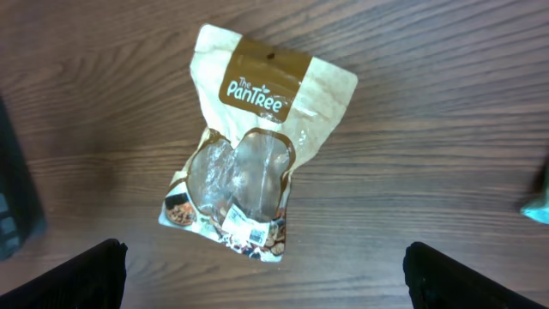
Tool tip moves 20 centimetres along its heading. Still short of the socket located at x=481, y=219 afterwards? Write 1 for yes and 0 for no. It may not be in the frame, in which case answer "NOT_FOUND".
NOT_FOUND

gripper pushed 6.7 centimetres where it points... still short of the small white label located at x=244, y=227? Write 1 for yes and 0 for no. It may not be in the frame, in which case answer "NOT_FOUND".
1

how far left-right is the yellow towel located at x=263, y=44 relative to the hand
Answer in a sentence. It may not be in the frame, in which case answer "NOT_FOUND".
NOT_FOUND

